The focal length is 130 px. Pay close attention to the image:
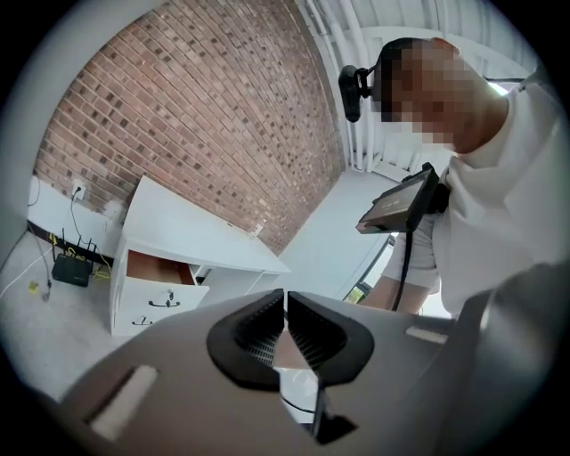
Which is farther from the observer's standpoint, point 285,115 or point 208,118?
point 285,115

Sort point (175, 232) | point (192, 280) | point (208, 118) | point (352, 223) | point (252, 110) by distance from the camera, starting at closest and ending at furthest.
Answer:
point (175, 232), point (192, 280), point (208, 118), point (252, 110), point (352, 223)

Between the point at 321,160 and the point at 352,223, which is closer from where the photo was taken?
the point at 321,160

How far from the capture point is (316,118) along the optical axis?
1.280 metres

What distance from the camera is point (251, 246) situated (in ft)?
3.773

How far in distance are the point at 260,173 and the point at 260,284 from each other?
109.1 centimetres

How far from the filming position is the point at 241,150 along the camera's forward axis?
3.185 ft

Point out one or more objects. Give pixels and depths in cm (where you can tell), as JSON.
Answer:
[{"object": "white wooden desk", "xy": [191, 227], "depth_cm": 62.0}, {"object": "red brick wall", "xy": [197, 108]}]

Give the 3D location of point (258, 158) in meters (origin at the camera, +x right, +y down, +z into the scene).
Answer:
(-0.257, -0.613, 1.116)

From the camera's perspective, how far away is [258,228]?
131.3cm

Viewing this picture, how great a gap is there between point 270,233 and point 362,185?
183.8 centimetres

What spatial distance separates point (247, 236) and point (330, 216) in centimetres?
150.2

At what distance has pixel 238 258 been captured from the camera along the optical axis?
2.460 feet

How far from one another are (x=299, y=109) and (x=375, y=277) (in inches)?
102.67

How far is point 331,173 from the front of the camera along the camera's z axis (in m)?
2.114

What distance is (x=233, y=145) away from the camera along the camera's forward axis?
907 millimetres

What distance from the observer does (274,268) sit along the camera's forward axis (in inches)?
42.87

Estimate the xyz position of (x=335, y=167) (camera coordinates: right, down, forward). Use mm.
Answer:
(813, -991, 2100)
